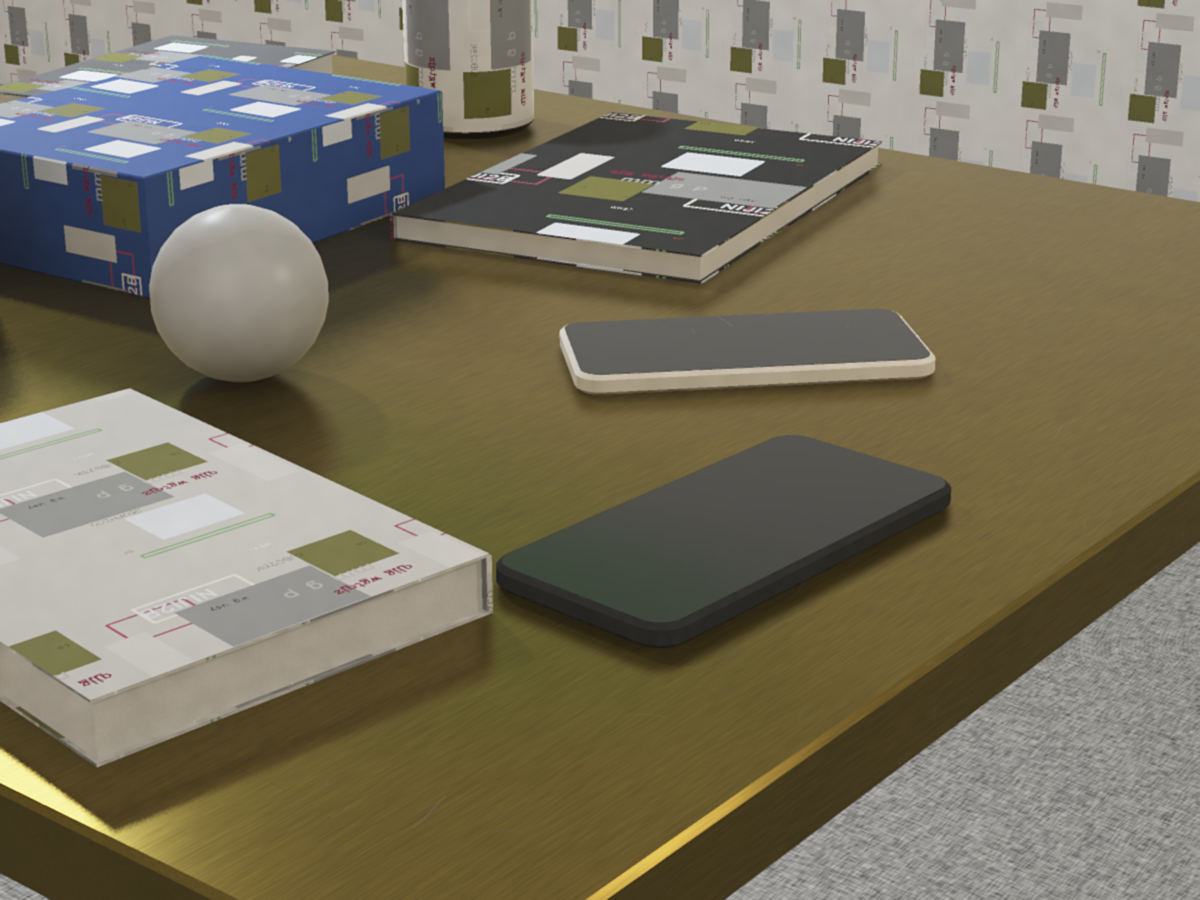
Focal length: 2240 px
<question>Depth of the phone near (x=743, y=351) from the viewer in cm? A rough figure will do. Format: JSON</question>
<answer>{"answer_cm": 90}</answer>
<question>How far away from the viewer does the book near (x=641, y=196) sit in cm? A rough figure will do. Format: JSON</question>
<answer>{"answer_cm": 110}</answer>
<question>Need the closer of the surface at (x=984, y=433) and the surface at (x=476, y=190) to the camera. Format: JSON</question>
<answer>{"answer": "surface at (x=984, y=433)"}</answer>
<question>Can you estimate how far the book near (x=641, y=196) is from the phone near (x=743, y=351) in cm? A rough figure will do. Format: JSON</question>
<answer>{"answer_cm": 22}</answer>
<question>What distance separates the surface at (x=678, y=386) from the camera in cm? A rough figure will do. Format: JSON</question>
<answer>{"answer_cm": 88}</answer>
